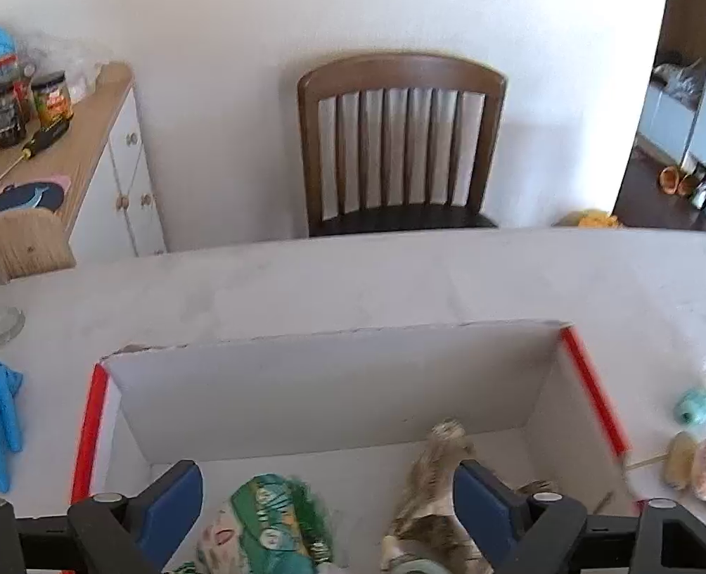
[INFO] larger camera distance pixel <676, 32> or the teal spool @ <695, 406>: pixel <676, 32>
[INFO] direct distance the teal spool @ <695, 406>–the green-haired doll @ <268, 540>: 14in
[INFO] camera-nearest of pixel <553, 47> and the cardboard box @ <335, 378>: the cardboard box @ <335, 378>
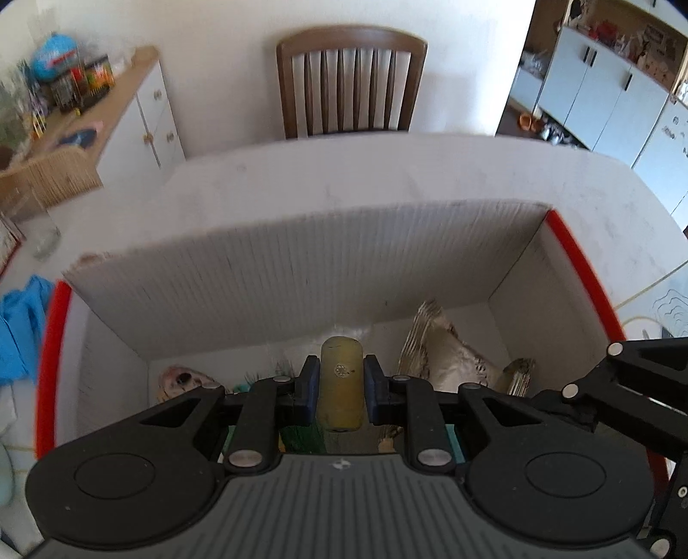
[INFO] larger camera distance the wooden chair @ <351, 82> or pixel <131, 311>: the wooden chair @ <351, 82>
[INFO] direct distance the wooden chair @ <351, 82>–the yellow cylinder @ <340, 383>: 39in
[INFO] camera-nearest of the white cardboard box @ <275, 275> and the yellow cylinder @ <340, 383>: the yellow cylinder
